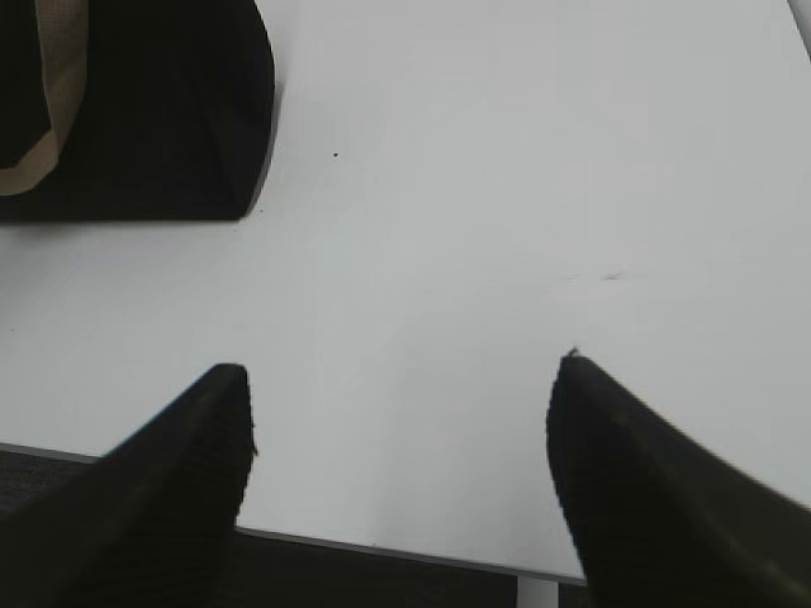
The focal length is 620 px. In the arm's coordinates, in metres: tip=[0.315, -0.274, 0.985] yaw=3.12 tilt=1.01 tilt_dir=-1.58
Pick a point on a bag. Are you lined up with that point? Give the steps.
Bag: at (166, 114)
Going straight down, the gripper lands at: (403, 587)
Gap right in the picture ≈ -0.134 m
Gap up in the picture ≈ 0.239 m
Picture right, in the arm's axes = (cos(yaw), sin(yaw)) = (cos(3.12), sin(3.12)) = (-1.000, 0.022)
Picture up, in the arm's axes = (-sin(yaw), cos(yaw)) = (-0.022, -1.000)
Move = gap right × picture right + gap up × picture up = -0.134 × (-1.000, 0.022) + 0.239 × (-0.022, -1.000) = (0.129, -0.242) m
Target = tip + move = (0.315, -0.274) + (0.129, -0.242) = (0.444, -0.516) m
Distance to move = √(0.129² + (-0.242)²) = 0.274 m
Lined up (within 0.02 m)? 0.274 ≥ 0.02, so no
